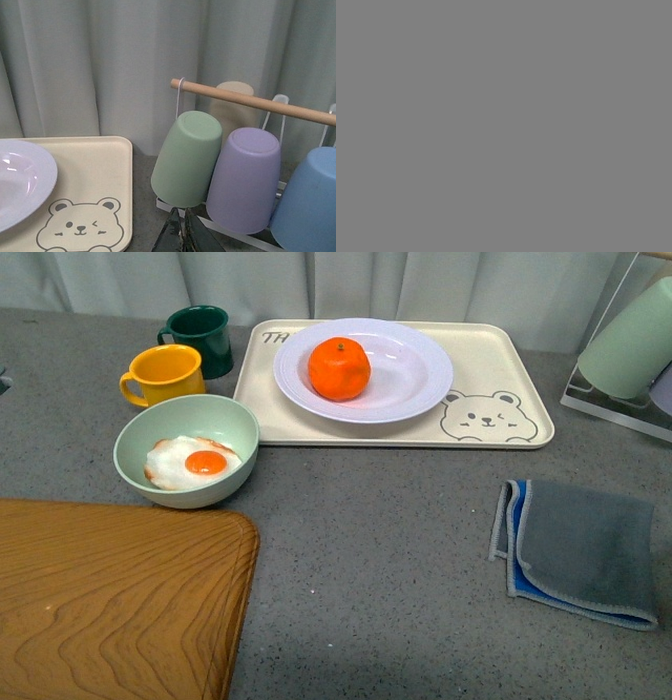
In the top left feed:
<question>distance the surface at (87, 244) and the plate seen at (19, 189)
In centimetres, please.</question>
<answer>15.8cm</answer>
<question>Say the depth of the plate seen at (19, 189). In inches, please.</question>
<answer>18.9in</answer>
